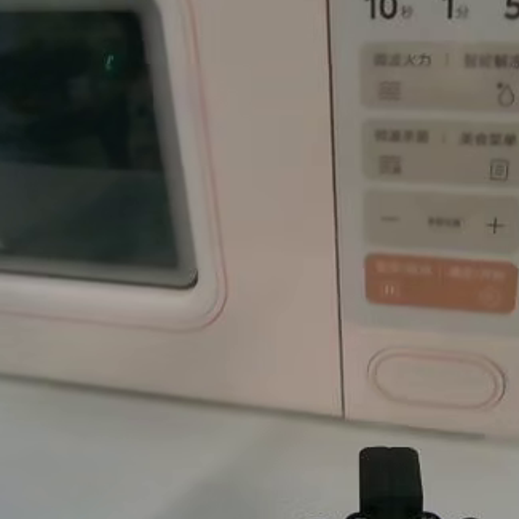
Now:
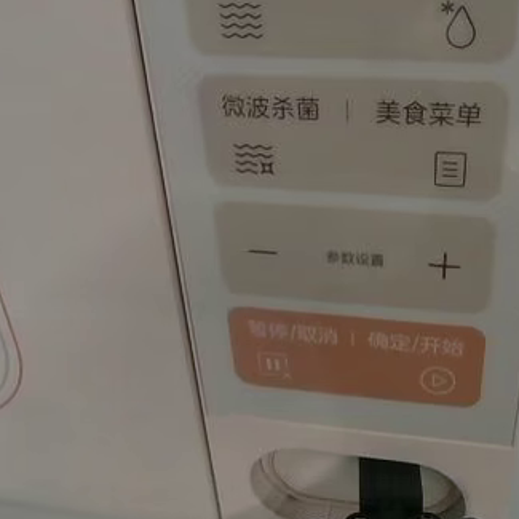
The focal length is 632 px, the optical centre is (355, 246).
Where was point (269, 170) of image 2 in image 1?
[398, 170]
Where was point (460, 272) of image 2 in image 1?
[504, 229]
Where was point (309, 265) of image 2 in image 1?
[416, 226]
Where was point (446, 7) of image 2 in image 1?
[498, 85]
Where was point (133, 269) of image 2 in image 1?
[309, 231]
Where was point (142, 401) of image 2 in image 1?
[301, 319]
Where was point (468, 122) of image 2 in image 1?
[509, 144]
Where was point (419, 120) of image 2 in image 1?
[483, 143]
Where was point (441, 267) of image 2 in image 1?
[493, 226]
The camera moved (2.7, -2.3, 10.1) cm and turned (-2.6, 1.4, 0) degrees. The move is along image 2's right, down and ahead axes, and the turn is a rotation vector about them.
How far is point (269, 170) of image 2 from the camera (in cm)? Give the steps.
Match in image 1: (398, 170)
Lens distortion: small
Corrected for the turn = (398, 170) rotated by (2.6, -1.4, 0) degrees = (383, 141)
Shift in x = 383 - 269 = 114 px
Pixels from centre = 383 - 355 = 28 px
Depth = (focal length · move right - pixels from centre · move ahead) / shift = (632 · 2.7 - 28 · 10.1) / 114 = (1706.4 - 282.8) / 114 = 1423.6 / 114 = 12.5 cm
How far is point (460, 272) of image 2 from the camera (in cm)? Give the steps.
Match in image 1: (504, 229)
Lens distortion: small
Corrected for the turn = (504, 229) rotated by (2.6, -1.4, 0) degrees = (488, 200)
Shift in y = 200 - 272 = -72 px
Pixels from centre = 200 - 246 = -46 px
Depth = (focal length · move down - pixels from centre · move ahead) / shift = (632 · (-2.3) - (-46) · 10.1) / (-72) = (-1453.6 - (-464.6)) / (-72) = -989 / (-72) = 13.7 cm
